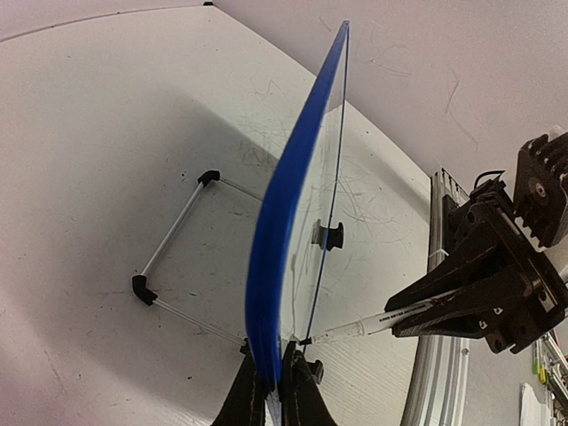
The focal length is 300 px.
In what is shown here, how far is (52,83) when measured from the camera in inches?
10.88

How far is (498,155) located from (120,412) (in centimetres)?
82.0

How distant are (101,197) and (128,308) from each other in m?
0.104

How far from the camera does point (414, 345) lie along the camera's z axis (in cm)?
32.7

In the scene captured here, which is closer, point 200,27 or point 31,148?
point 31,148

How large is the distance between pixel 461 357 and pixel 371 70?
1.986 feet

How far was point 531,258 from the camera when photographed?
134mm

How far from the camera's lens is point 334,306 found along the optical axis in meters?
0.304

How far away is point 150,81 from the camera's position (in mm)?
366

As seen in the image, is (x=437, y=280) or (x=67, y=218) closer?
(x=437, y=280)

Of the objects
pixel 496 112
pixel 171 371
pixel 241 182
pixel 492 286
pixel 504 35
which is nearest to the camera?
pixel 492 286

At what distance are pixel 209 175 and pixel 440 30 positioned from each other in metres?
0.584

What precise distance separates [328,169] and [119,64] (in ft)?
1.133

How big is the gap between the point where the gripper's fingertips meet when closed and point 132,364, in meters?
0.148

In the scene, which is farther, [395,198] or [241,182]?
[395,198]

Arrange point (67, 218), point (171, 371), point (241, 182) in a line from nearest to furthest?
point (171, 371) < point (67, 218) < point (241, 182)

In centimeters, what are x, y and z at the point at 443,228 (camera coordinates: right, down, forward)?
(31.6, 4.0, 51.2)

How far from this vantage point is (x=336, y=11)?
592 millimetres

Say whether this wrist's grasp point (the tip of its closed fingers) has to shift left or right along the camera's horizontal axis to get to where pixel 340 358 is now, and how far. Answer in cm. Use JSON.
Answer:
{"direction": "right", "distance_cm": 6.3}

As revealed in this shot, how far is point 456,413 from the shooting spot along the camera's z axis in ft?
0.910

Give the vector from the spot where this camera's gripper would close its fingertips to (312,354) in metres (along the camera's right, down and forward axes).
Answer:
(0.034, 0.085, 0.164)

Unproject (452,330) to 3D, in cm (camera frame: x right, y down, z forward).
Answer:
(10.9, 7.7, 15.6)

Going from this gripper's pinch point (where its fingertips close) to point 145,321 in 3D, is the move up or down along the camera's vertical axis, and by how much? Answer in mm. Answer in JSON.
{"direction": "down", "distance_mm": 35}

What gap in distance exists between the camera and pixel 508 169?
1.947 ft

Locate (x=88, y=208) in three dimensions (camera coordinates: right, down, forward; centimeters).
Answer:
(-16.4, 0.1, 22.9)

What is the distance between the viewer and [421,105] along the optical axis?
0.617m

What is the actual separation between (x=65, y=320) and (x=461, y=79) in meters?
0.769
